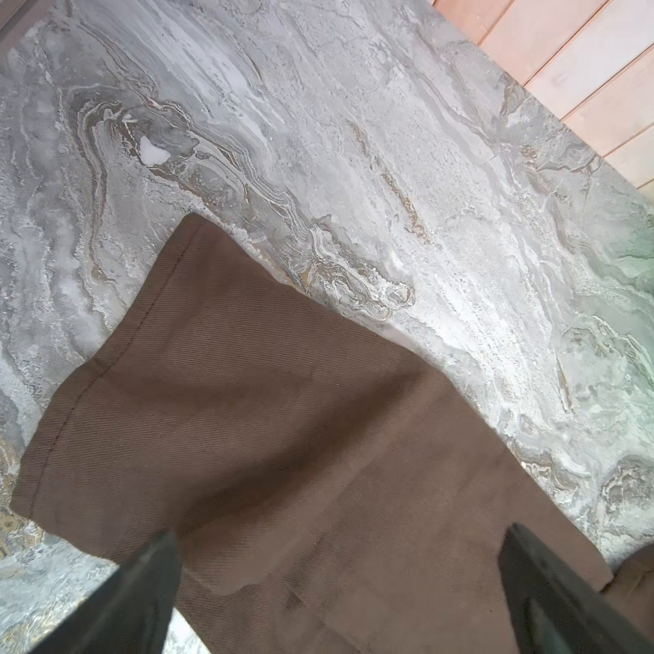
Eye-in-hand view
fingertip advance needed to reach the brown cloth at (246, 425) (cm) ... 14.3
the brown cloth at (246, 425) left/right from fingers (cm; count right as positive) ... -6.2
